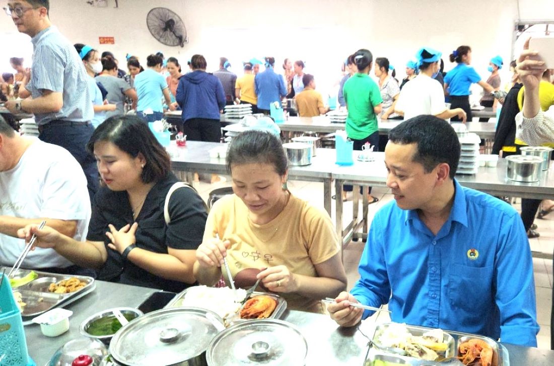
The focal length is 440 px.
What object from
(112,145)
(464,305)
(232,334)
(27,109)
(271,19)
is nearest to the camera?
(232,334)

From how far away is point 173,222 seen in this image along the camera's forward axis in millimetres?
1783

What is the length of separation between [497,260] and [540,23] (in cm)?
866

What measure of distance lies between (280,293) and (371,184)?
159cm

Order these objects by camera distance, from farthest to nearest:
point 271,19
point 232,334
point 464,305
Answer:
point 271,19
point 464,305
point 232,334

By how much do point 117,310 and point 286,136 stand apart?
19.5ft

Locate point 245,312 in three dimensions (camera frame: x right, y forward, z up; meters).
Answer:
(-0.09, 1.26, -0.38)

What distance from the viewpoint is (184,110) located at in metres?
5.68

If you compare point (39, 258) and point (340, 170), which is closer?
point (39, 258)

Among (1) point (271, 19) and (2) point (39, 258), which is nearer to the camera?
(2) point (39, 258)

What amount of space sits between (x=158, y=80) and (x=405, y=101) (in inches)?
138

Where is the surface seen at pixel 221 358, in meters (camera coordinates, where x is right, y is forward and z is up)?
(-0.12, 0.97, -0.39)

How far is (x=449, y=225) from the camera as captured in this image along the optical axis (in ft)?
4.59

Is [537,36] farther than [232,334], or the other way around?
[537,36]

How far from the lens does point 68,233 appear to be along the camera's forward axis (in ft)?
6.22

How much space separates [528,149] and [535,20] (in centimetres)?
677

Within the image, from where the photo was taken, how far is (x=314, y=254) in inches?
64.5

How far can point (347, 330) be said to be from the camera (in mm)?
1232

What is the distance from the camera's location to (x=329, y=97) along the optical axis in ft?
25.1

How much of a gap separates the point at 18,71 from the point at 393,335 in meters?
10.9

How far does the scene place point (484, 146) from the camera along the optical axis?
5375 mm

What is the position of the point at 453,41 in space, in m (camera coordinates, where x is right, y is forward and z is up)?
(3.54, 8.77, 2.85)

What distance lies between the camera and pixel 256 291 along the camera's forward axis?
1.42 metres
